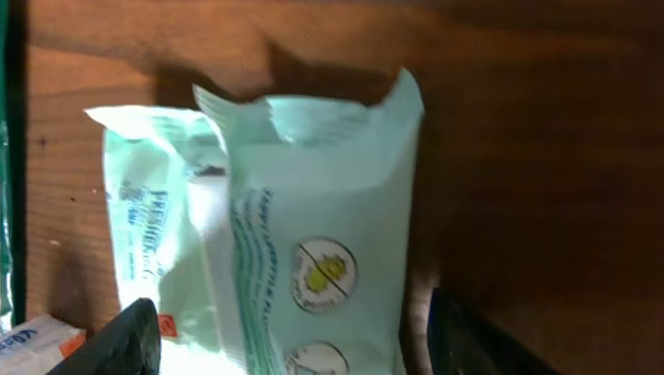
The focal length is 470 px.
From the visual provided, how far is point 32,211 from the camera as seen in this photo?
158mm

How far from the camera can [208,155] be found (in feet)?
0.35

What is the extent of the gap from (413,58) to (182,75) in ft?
0.20

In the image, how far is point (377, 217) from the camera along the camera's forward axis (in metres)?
0.10

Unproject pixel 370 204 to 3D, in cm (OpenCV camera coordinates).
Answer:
(0.8, 0.3, 9.5)

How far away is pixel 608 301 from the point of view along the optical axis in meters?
0.09

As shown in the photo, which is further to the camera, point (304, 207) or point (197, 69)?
point (197, 69)

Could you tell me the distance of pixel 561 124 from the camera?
88 mm

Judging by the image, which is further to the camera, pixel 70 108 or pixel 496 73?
pixel 70 108

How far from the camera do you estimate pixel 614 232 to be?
0.287 feet

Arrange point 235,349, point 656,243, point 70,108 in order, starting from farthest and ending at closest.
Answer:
point 70,108, point 235,349, point 656,243

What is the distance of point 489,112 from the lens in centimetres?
9.2

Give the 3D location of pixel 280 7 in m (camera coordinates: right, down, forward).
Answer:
(-0.012, -0.042, 0.106)

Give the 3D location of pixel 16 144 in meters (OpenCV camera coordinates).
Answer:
(-0.113, -0.015, 0.155)

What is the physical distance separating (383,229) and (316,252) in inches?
0.57

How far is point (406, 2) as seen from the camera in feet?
0.31

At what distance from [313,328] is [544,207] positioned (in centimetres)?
5.1

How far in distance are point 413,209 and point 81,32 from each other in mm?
112

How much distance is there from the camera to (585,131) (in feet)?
0.28

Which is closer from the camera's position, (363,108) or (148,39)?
(363,108)

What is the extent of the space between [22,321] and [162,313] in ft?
0.31

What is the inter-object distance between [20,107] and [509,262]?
160mm

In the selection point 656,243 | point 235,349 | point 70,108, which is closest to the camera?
point 656,243
